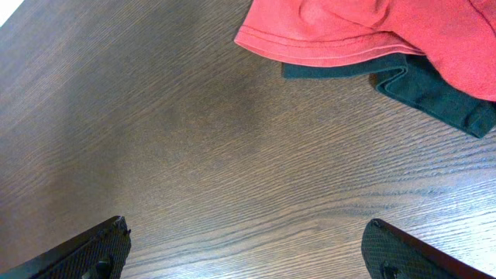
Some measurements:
Exercise: find the lateral displacement from the fingertips to the red garment at pixel (364, 31).
right: 9.2 cm
Find the gripper-frame vertical offset from the pointing axis to the red garment at pixel (364, 31).
up: 6.6 cm
how far away is the red garment at pixel (364, 31) from the camera in this shot
about 19.5 cm
